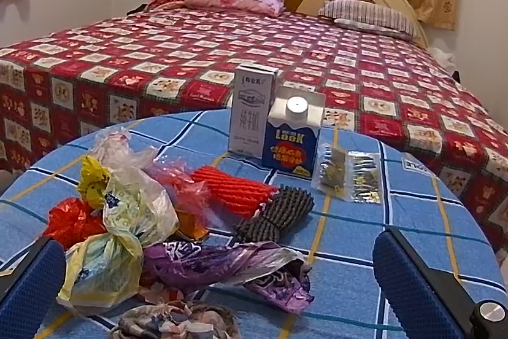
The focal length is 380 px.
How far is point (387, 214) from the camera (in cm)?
42.2
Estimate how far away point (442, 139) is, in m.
0.670
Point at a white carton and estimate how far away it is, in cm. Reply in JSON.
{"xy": [251, 110], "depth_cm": 53.2}
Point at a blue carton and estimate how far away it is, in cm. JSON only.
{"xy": [291, 138], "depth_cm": 50.8}
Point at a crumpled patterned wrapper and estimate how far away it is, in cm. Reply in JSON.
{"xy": [184, 331], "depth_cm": 23.7}
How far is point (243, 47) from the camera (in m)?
1.317
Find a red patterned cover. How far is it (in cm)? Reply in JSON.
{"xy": [195, 69], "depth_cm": 96.1}
